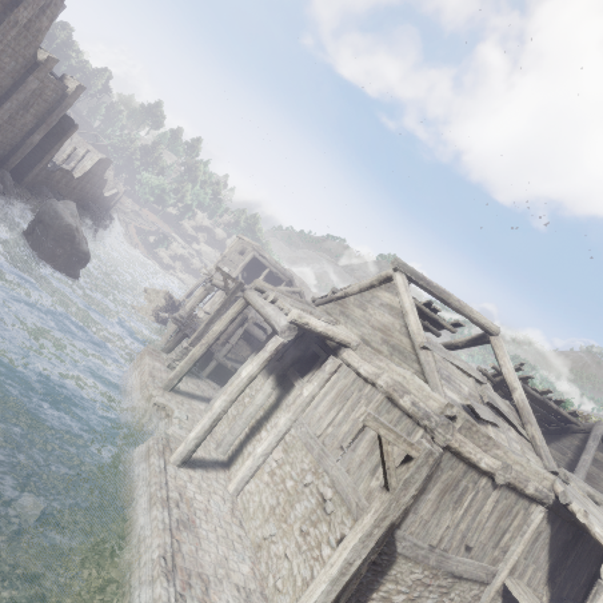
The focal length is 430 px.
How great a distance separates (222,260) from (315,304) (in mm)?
29169

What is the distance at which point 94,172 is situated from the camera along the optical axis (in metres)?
53.0

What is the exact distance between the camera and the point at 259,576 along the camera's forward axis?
411 inches

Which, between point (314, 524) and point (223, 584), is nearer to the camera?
point (223, 584)

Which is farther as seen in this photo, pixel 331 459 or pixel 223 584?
pixel 331 459

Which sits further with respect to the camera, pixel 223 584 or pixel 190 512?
pixel 190 512

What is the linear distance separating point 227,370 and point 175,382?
961 cm

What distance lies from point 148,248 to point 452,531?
2947 inches

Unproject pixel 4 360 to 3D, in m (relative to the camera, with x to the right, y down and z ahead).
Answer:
(-9.10, 1.82, 14.33)

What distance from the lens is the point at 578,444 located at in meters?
19.3

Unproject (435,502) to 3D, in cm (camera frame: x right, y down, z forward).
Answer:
(311, 460, 965)

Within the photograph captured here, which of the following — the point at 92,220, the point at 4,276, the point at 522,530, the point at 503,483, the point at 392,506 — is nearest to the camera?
the point at 392,506

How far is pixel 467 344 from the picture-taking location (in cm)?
1569

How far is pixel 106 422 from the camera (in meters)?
14.8

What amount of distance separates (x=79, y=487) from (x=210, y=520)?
10.5 feet

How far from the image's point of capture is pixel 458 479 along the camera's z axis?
977 centimetres

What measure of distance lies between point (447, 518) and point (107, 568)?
7.31 meters

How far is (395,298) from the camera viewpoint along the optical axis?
12868 millimetres

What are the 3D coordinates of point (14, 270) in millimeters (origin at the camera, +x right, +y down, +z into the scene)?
(-14080, -1586, 22728)

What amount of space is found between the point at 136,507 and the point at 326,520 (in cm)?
453

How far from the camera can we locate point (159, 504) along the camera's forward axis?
10182 mm

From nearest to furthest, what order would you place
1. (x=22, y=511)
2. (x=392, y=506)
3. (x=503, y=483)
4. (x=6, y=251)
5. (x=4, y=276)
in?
1. (x=392, y=506)
2. (x=22, y=511)
3. (x=503, y=483)
4. (x=4, y=276)
5. (x=6, y=251)

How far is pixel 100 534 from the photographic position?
10.1m
